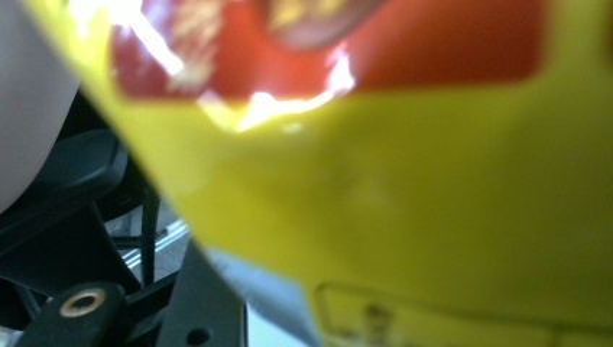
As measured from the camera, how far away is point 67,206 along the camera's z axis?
22.4cm

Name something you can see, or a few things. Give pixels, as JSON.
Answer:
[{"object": "bag", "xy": [434, 201]}]

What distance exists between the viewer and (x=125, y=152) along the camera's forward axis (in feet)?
0.855

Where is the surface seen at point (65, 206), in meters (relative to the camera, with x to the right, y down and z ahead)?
(-0.172, 0.024, 0.223)

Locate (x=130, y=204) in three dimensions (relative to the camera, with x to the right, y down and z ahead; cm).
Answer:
(-70.0, 12.6, 125.1)

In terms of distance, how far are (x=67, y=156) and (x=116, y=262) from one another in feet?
0.388

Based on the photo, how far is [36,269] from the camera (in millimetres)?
253

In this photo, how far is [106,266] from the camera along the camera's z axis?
0.300 metres

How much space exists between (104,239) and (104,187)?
0.085 meters

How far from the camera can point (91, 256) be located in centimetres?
28.2

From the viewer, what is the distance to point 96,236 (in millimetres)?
278

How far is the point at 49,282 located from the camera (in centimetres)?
26.7

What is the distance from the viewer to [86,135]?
0.273 metres
